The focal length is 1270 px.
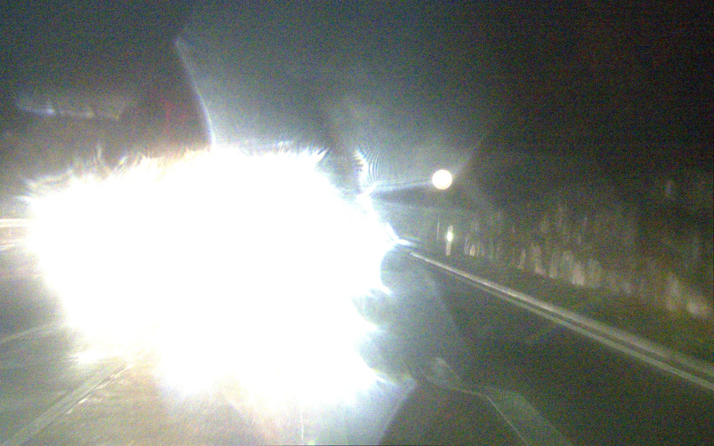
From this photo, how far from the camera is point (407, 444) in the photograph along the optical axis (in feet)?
27.5

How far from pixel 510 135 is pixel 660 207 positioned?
30135 millimetres

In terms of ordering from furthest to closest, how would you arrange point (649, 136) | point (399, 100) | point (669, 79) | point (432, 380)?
point (399, 100)
point (649, 136)
point (669, 79)
point (432, 380)

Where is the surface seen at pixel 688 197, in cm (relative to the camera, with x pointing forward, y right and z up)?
(1677, 440, 28)

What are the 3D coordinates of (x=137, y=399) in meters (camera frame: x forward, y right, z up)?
(10.14, -1.73, -1.43)

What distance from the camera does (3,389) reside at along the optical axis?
1047 centimetres

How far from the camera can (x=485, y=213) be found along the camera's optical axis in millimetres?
48657

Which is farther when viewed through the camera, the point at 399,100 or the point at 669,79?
the point at 399,100

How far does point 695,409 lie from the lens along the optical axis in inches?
398

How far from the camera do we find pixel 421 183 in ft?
133

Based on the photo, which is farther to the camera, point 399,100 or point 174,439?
point 399,100

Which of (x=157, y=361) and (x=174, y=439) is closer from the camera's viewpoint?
(x=174, y=439)

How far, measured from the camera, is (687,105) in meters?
31.6

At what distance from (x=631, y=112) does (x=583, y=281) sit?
20.5 metres

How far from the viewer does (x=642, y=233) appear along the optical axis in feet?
61.6

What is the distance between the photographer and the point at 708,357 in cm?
1255

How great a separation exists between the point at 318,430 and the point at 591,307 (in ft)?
33.6

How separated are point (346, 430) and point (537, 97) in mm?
33504

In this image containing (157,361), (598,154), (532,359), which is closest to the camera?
(157,361)

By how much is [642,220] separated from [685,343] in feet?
17.5

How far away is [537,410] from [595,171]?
33021 mm

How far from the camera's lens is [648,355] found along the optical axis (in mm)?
13623

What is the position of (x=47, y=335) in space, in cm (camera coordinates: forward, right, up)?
(1482, -357, -135)
